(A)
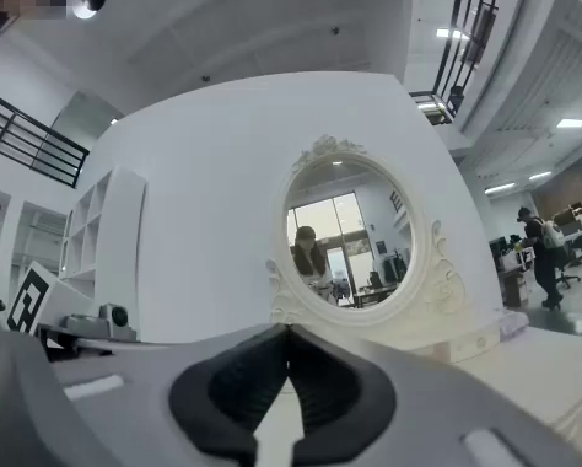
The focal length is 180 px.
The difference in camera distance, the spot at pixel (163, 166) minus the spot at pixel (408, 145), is 40.3 centimetres.
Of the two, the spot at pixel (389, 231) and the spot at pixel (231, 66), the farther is the spot at pixel (231, 66).
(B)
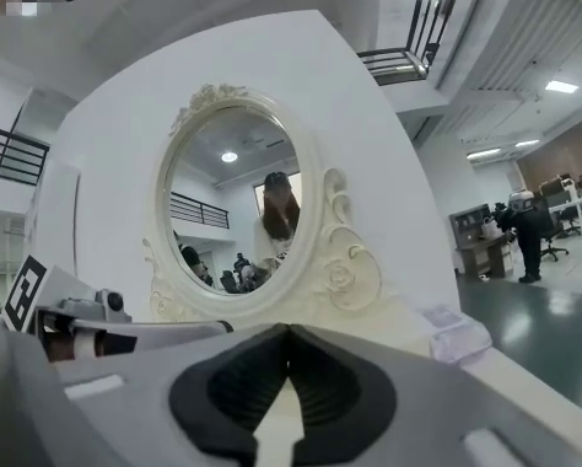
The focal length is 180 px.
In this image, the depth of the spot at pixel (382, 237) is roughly 38.4 centimetres.
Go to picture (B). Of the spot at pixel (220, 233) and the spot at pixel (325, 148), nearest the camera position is the spot at pixel (325, 148).
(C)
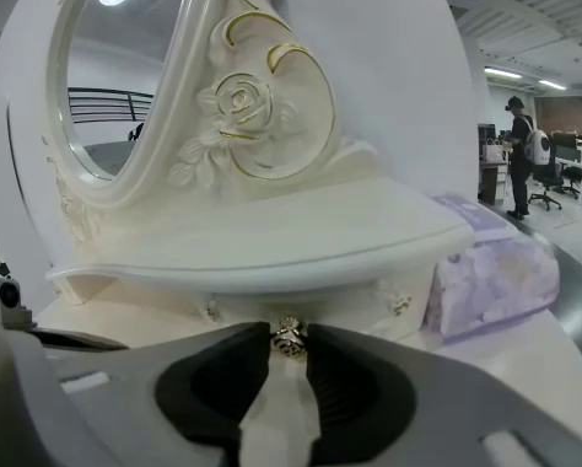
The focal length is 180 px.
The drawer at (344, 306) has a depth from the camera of 10.5 centimetres.
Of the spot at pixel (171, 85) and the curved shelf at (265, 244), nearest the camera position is the curved shelf at (265, 244).
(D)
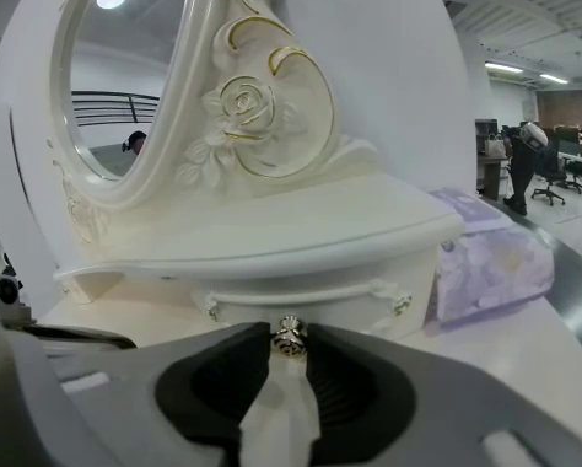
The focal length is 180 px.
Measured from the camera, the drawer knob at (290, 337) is 10.1 centimetres away.
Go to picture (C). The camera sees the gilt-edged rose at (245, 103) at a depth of 14.6 centimetres.
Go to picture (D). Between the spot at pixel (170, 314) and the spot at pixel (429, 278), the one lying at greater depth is the spot at pixel (170, 314).
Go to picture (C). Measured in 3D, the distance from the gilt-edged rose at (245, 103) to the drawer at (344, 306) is 18.2 centimetres.
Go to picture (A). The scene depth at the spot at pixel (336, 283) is 62.6 centimetres.
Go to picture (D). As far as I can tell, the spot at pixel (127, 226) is 29.0 centimetres from the camera.
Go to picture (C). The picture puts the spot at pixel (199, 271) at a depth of 8.6 centimetres.
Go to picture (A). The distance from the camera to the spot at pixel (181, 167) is 99.8 centimetres.
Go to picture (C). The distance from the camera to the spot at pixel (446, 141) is 16.9 centimetres.
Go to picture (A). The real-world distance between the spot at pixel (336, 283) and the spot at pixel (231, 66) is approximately 464.3 centimetres.
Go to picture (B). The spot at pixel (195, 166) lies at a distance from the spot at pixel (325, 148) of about 41.2 centimetres.
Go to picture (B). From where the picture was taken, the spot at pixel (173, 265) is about 49.0 centimetres away.
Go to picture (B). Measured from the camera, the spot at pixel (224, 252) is 49.0 centimetres away.
